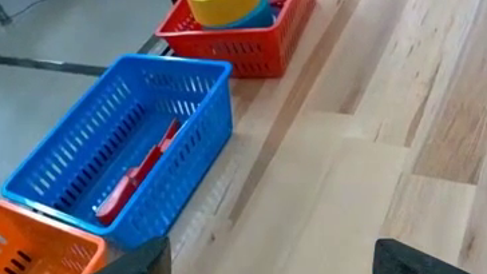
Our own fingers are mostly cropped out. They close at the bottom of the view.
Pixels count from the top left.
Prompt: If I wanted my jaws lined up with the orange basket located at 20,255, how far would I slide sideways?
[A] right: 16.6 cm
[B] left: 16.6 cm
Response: [B]

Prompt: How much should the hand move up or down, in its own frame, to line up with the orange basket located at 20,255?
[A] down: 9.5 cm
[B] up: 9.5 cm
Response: [A]

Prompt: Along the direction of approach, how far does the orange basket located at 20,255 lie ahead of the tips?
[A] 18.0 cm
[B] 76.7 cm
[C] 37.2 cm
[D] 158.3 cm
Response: [A]

